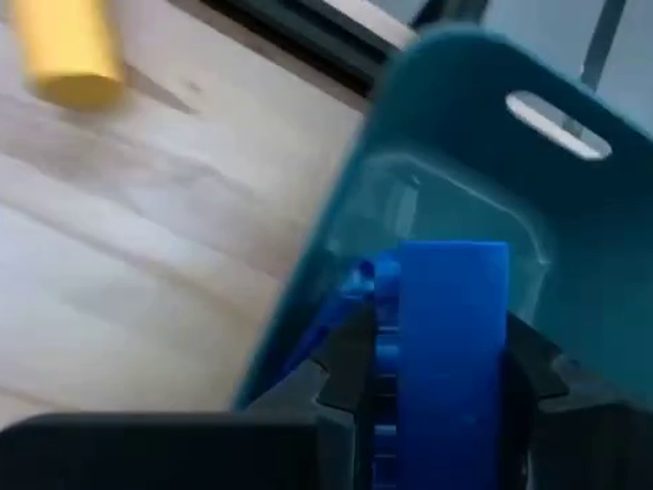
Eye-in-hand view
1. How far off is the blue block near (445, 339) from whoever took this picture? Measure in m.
about 0.076 m
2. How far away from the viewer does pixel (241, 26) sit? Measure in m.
about 0.203 m
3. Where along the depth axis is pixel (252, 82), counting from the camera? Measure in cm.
about 20.2 cm
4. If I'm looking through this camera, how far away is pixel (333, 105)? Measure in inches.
about 8.2 in
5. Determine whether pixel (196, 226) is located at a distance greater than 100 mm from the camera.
yes
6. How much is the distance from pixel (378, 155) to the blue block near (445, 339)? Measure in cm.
about 14.0 cm
